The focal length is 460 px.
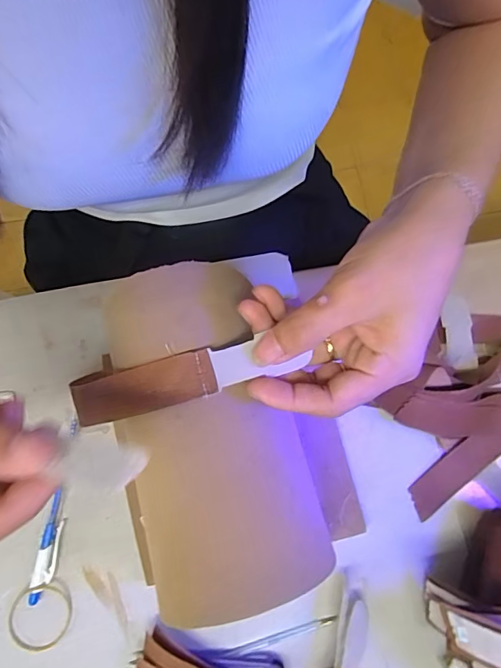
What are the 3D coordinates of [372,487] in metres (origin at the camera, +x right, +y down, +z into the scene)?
(0.092, 0.116, 0.343)

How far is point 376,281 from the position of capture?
204 millimetres

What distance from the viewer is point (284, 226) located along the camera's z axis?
0.43 m

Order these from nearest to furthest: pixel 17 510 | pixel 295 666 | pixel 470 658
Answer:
pixel 17 510 < pixel 470 658 < pixel 295 666

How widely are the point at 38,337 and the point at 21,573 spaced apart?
0.18 metres

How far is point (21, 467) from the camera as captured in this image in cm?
16.6

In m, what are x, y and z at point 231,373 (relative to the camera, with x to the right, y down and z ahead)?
(-0.010, 0.021, 0.235)

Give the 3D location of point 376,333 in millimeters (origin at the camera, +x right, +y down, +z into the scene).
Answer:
(60, 0, 216)

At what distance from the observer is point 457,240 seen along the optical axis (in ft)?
0.72

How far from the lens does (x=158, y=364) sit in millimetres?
241

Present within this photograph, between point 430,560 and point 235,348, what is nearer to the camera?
point 235,348

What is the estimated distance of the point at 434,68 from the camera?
0.31m

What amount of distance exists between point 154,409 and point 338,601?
0.677ft

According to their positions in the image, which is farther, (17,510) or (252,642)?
(252,642)

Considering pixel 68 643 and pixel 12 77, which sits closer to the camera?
pixel 12 77

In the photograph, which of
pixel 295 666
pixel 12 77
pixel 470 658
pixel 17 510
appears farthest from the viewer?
pixel 295 666

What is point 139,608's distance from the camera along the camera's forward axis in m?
0.33

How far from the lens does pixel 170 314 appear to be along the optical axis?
9.76 inches

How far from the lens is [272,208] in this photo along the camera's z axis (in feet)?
1.39

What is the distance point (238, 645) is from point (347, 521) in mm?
114

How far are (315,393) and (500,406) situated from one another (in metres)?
0.20

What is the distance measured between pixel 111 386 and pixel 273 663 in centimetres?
22.3

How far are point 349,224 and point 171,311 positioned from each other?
0.27 metres
